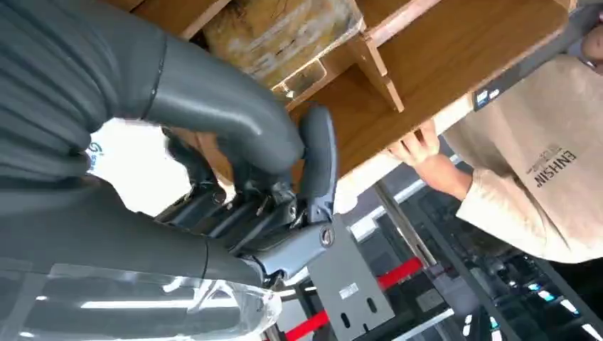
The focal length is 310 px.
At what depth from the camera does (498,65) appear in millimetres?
199

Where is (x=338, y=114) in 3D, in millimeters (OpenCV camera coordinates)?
(28, -45, 236)

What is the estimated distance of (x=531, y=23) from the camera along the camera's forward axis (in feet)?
0.647

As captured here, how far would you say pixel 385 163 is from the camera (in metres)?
0.594

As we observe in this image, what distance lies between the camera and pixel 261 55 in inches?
5.52

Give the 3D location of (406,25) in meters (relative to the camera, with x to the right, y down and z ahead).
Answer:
(0.081, -0.115, 0.238)

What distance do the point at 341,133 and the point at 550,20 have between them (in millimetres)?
148

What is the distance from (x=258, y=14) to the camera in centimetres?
14.0

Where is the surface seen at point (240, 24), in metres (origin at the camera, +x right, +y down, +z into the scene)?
(-0.029, -0.069, 0.143)

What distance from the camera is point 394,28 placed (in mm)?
234

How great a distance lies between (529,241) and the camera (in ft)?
2.107

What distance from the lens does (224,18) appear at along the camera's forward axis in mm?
146

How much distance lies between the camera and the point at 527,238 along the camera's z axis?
2.107 ft

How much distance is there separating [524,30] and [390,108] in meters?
0.096
